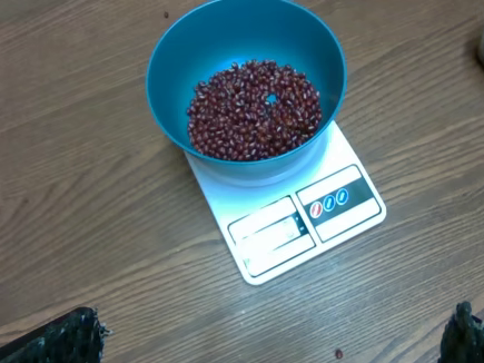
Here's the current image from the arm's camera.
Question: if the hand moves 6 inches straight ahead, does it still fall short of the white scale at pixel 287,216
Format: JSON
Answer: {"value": true}

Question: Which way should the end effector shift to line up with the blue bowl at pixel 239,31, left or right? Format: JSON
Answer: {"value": "left"}

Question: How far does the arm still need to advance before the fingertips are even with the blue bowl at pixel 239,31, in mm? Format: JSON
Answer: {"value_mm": 318}

